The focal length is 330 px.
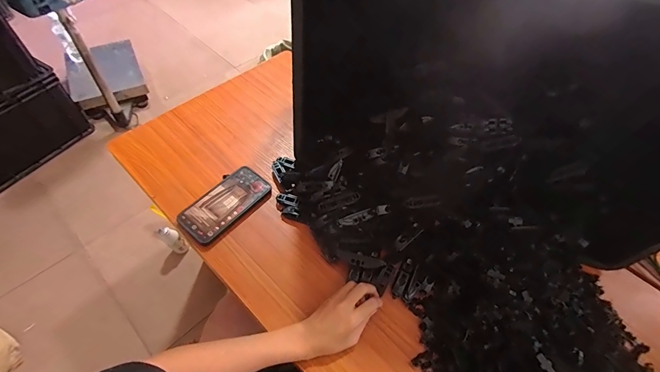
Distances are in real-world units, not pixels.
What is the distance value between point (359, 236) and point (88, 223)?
1.284m

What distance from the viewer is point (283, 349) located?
0.432 m

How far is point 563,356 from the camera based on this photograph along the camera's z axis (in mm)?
418

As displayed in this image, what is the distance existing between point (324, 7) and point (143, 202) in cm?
119.1

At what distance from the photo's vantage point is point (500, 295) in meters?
0.476

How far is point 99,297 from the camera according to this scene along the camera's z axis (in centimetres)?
110.8

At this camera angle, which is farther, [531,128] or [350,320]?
[531,128]

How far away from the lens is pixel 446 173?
64.0 centimetres

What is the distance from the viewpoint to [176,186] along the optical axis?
25.54 inches

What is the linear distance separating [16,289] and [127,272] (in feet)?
1.145

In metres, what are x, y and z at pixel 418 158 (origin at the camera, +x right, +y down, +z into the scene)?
(0.171, -0.052, 0.636)

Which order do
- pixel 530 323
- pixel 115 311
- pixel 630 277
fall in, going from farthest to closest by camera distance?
1. pixel 115 311
2. pixel 630 277
3. pixel 530 323

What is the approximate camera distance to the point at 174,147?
27.61 inches

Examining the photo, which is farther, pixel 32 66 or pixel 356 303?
pixel 32 66

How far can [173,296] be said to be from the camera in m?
1.133

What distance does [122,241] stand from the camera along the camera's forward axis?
1252mm

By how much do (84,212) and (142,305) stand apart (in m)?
0.526

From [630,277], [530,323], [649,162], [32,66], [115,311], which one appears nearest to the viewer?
[530,323]

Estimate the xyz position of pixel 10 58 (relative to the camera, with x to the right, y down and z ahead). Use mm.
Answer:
(-1154, -462, 1190)

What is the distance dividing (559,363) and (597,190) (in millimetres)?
304

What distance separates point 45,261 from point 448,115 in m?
1.417

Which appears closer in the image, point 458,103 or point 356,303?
point 356,303

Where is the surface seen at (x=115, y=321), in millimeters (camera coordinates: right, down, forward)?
(-705, 446, 1082)
